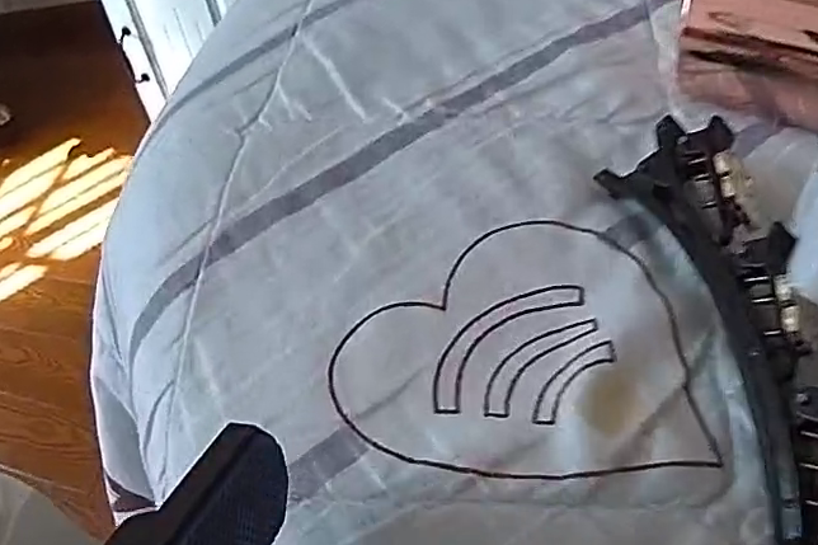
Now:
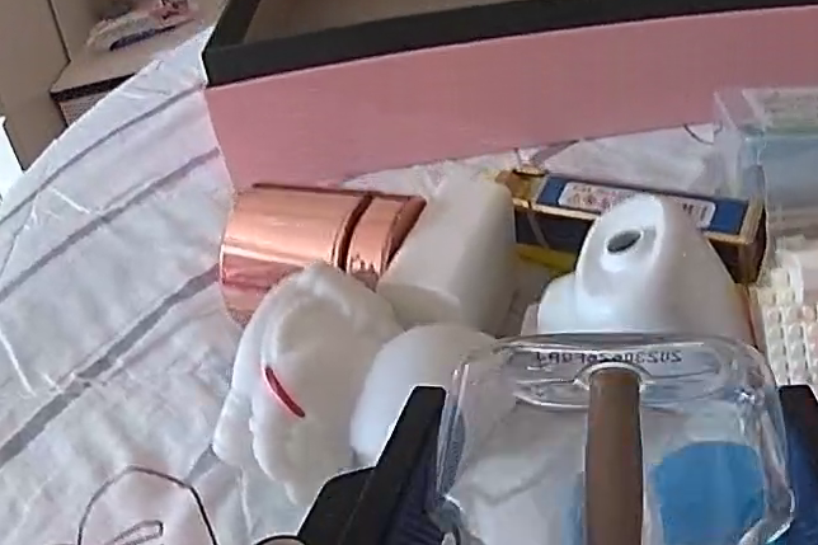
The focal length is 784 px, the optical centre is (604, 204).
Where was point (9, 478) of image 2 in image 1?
[330, 212]
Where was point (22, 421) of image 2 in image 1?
[352, 147]
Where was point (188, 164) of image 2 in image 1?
out of view
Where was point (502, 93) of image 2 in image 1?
out of view
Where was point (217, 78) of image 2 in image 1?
out of view
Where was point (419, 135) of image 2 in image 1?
out of view
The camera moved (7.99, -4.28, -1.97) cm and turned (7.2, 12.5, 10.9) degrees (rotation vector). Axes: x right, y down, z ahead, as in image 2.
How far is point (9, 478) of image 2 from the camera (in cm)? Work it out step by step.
Match in image 1: (330, 212)
Lens distortion: too large to triangulate
Depth by eye ≈ 16.7 cm
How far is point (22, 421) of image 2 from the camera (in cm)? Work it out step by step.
Match in image 1: (352, 147)
Lens distortion: too large to triangulate
Depth by eye ≈ 18.4 cm
